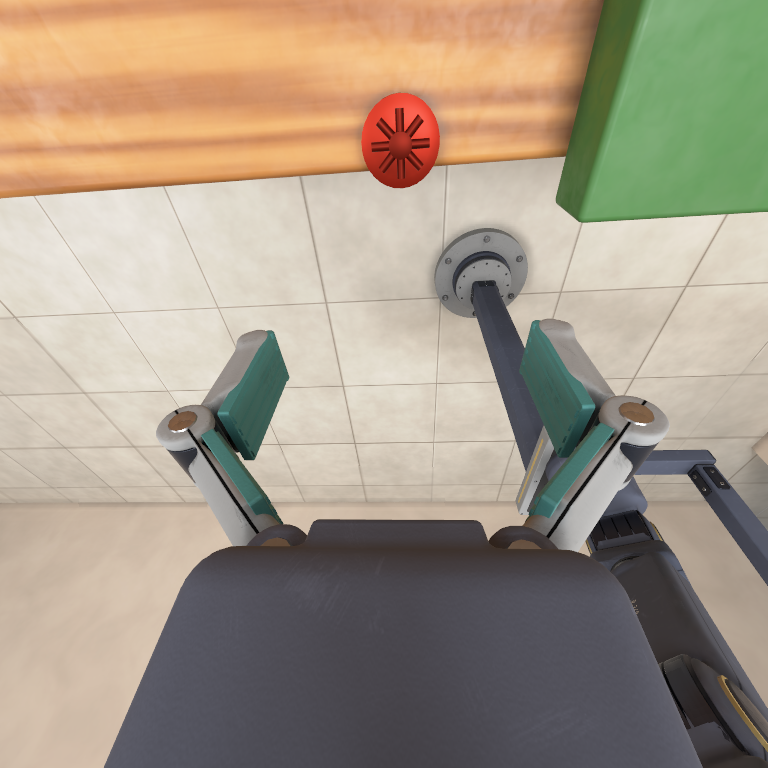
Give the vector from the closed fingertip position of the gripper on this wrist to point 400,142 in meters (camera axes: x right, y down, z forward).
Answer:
(0.013, -0.273, 0.266)

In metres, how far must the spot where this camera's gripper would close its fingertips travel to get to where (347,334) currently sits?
1.497

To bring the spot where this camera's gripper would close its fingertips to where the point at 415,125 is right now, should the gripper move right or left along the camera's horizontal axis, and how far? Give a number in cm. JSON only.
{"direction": "right", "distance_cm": 3.0}

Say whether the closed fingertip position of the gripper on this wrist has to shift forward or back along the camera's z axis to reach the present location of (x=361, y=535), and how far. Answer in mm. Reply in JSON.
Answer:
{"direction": "back", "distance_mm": 75}

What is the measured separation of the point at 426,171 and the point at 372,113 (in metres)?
0.089

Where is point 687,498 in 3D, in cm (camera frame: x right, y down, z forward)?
(221.7, 83.6, 247.1)

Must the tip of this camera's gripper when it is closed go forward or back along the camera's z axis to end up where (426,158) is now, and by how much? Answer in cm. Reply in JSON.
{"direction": "forward", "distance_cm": 28.5}

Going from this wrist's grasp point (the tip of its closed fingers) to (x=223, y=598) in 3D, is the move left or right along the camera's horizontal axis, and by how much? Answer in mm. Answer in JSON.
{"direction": "left", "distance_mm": 30}

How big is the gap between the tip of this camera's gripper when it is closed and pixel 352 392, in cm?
173.7

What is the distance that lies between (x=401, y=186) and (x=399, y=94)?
9.2cm

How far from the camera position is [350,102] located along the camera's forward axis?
0.399 metres

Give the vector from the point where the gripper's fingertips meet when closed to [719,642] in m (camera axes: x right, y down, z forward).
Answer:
(0.239, 0.203, 0.112)

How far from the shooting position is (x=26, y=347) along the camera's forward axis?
1727mm

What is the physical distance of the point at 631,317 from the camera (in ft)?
4.896

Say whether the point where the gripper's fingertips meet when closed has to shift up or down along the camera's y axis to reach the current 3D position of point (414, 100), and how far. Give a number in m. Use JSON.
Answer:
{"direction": "up", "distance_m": 0.309}

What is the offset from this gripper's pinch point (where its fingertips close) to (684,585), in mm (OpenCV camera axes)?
(284, 208, 191)

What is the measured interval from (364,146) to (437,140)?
89 mm

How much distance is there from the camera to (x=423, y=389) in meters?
1.829

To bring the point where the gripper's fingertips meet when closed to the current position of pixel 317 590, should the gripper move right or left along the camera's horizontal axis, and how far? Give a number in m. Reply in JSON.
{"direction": "left", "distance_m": 0.016}

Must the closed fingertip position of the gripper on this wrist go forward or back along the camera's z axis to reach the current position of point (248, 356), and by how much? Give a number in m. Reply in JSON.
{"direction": "back", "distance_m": 0.018}
